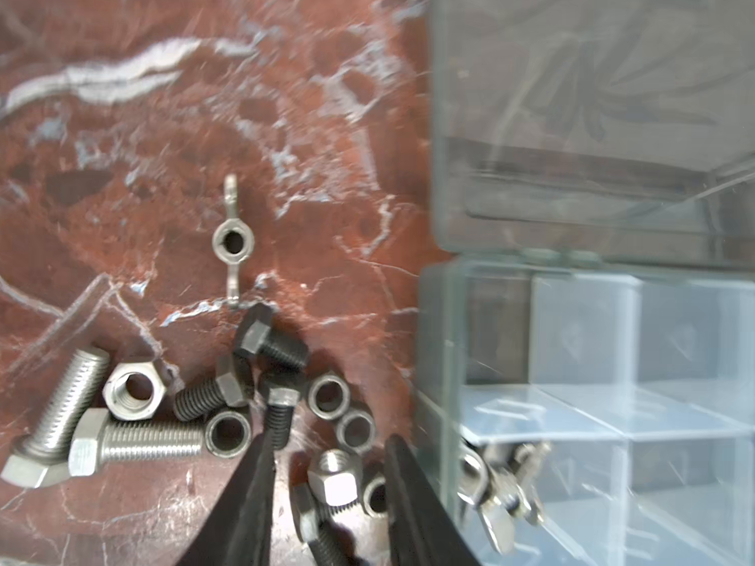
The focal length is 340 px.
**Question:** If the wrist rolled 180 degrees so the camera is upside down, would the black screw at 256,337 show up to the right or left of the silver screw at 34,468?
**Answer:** left

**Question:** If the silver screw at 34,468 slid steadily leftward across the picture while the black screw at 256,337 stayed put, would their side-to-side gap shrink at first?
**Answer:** no

